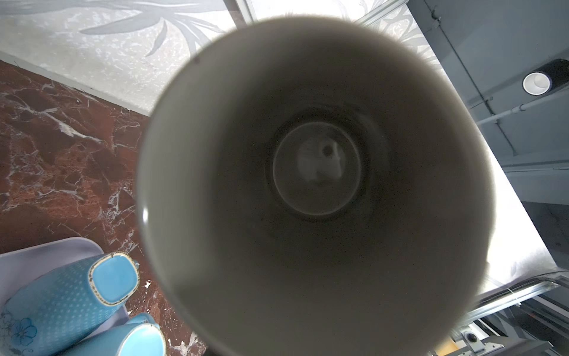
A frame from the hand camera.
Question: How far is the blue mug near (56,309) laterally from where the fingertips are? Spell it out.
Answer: twenty-two centimetres to the left

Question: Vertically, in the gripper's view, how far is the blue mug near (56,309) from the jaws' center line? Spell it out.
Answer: ten centimetres down

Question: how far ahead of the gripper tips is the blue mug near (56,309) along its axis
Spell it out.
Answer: six centimetres

